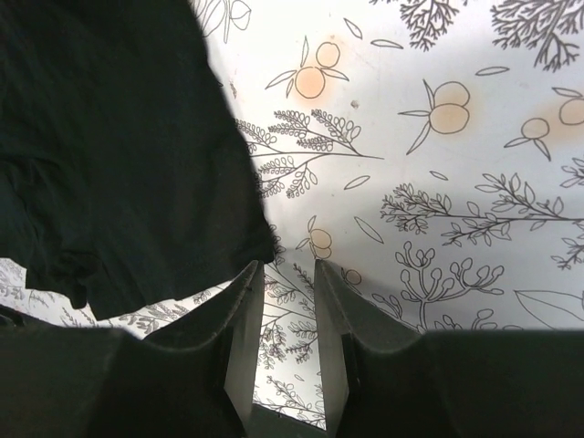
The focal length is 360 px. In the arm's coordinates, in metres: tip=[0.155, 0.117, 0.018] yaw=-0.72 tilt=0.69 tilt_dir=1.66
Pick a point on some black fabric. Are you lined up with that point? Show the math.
Black fabric: pixel (130, 207)
Spot straight below the gripper: (300, 259)
Offset right in the image ≈ -0.103 m
Offset up in the image ≈ 0.007 m
Image right, in the arm's axes = (cos(yaw), sin(yaw)) = (cos(-0.72), sin(-0.72)) = (0.752, -0.659)
Image up, in the arm's axes = (-sin(yaw), cos(yaw)) = (0.659, 0.752)
Move = offset right * image right + offset up * image up = -0.103 * (0.752, -0.659) + 0.007 * (0.659, 0.752) = (-0.073, 0.073) m
Target = tip + move = (0.155, 0.117) + (-0.073, 0.073) = (0.082, 0.190) m
Distance to move = sqrt((-0.073)^2 + 0.073^2) = 0.103 m
Lined up (within 0.02 m)? 0.103 >= 0.02, so no
